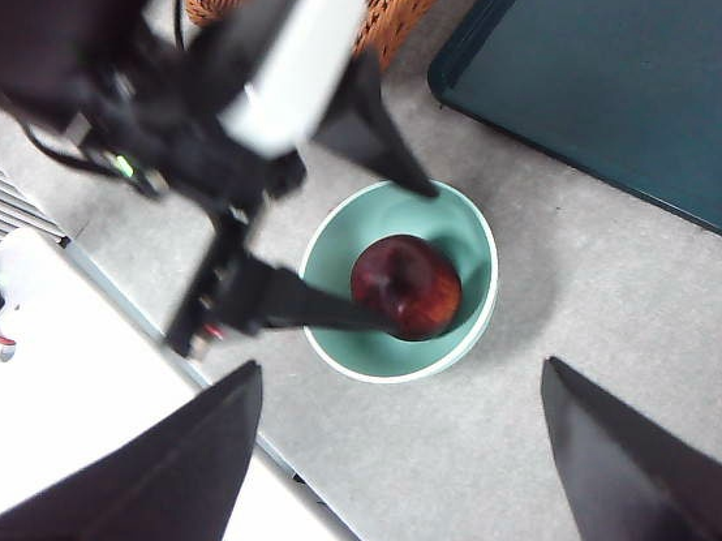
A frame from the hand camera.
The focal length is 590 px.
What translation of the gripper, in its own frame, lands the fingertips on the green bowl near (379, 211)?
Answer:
Left 0.5 inches / down 1.7 inches / forward 9.3 inches.
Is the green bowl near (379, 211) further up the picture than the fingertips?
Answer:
Yes.
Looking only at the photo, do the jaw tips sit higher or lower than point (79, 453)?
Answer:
Higher.
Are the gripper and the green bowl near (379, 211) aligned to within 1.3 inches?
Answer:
No.
